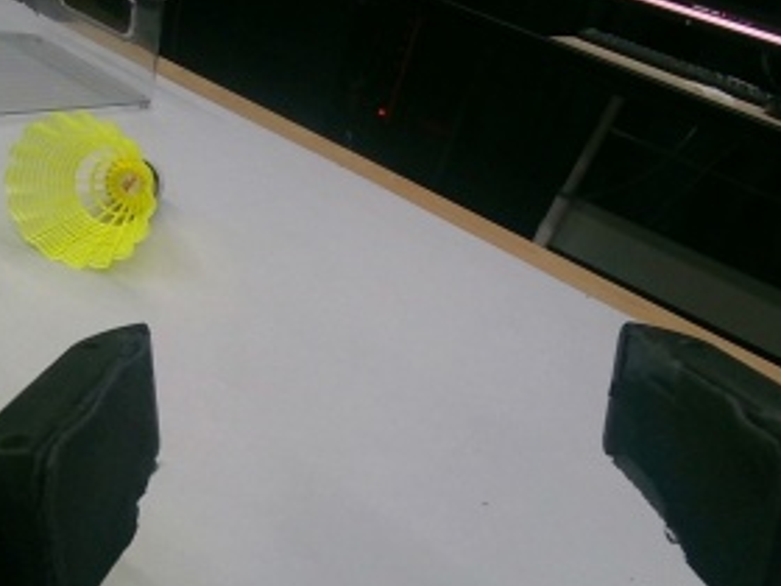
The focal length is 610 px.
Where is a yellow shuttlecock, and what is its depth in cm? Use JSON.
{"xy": [79, 177], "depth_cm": 29.0}
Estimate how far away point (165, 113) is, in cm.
44.6
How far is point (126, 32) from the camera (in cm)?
40.6
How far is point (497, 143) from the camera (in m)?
1.594
